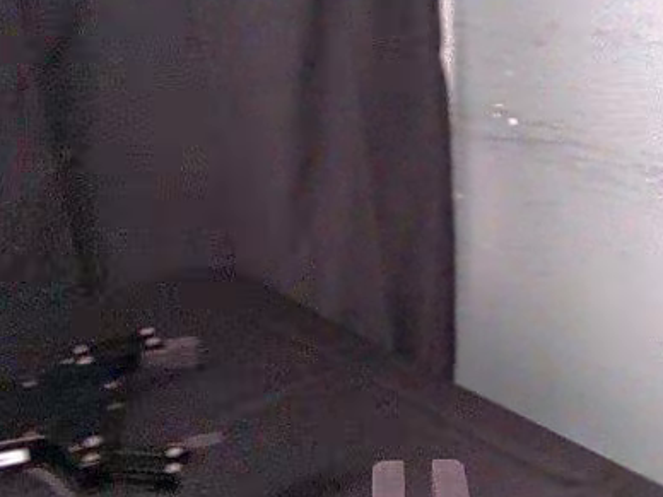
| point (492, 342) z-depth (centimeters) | 96.6 |
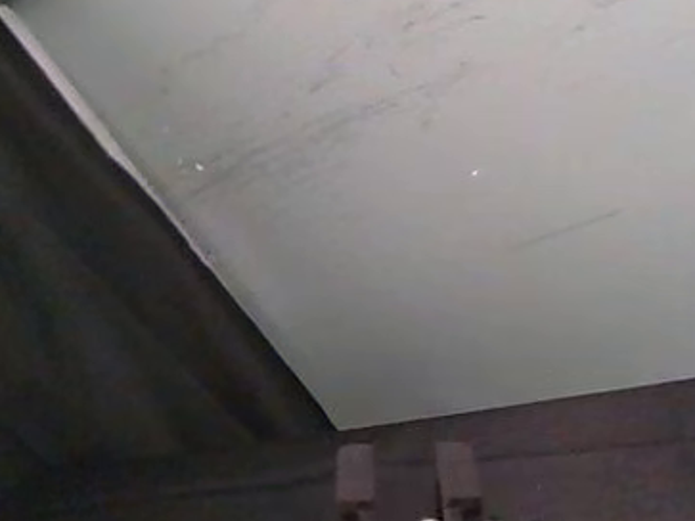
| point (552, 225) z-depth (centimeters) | 75.1 |
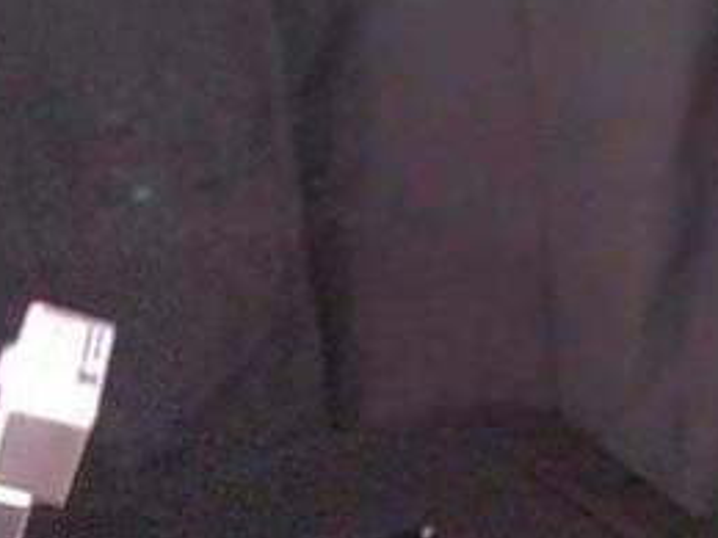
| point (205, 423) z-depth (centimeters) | 87.0 |
